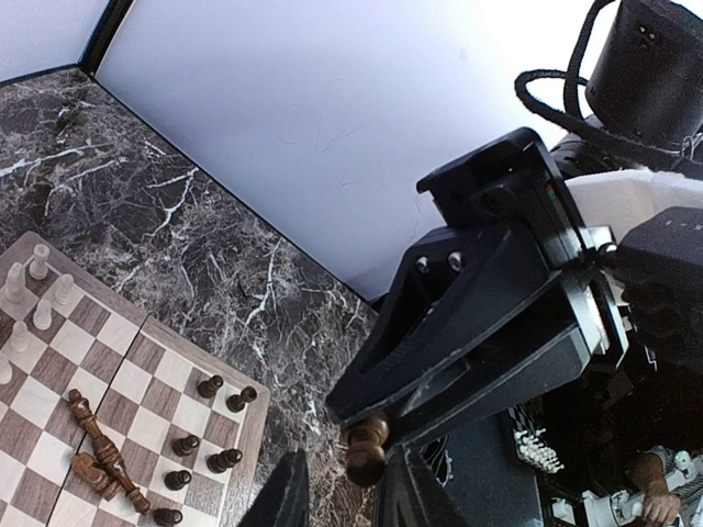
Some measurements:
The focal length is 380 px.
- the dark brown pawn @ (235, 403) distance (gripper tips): 25.0cm
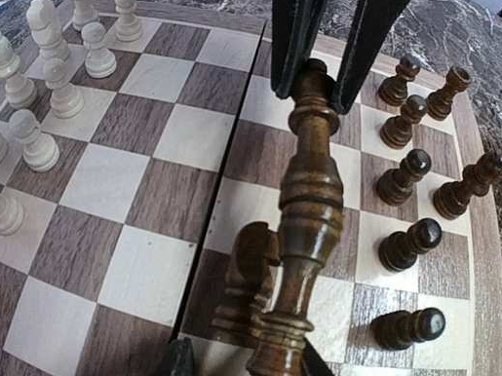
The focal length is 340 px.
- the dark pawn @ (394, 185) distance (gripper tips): 8.9cm
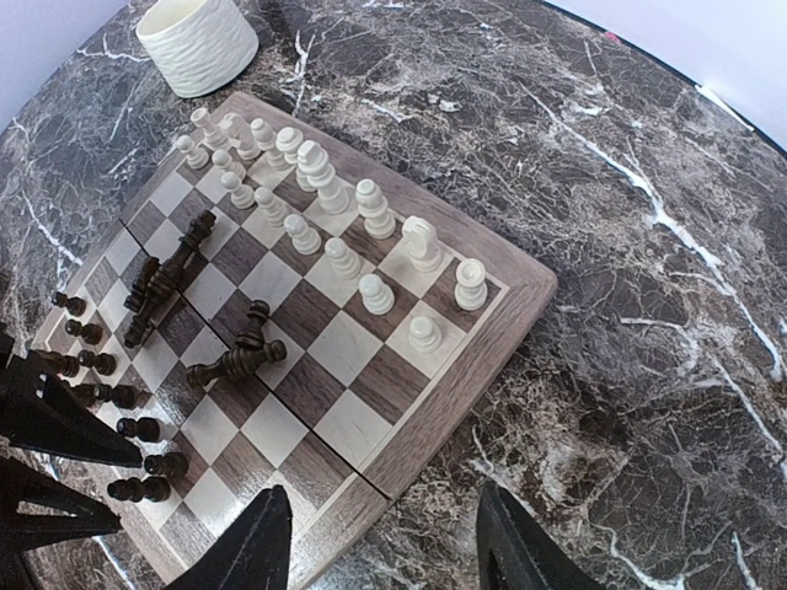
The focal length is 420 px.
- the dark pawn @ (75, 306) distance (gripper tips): 28.8cm
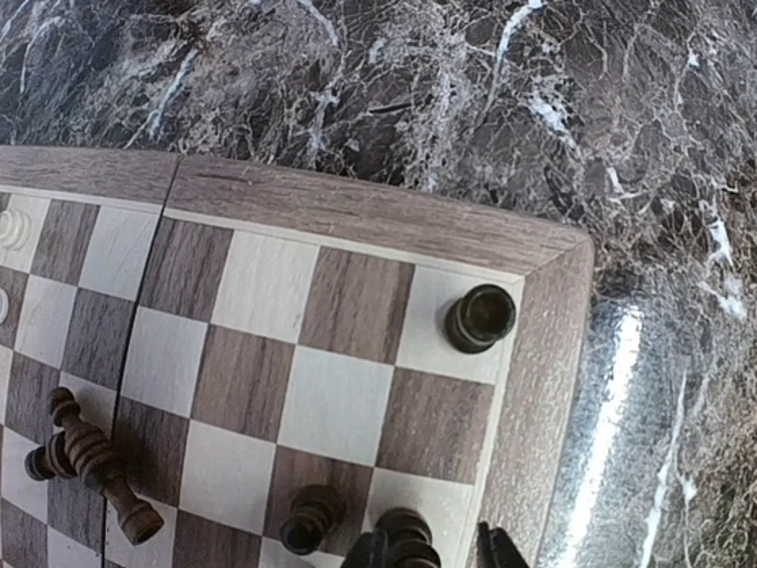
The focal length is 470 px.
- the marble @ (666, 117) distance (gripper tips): 19.3cm
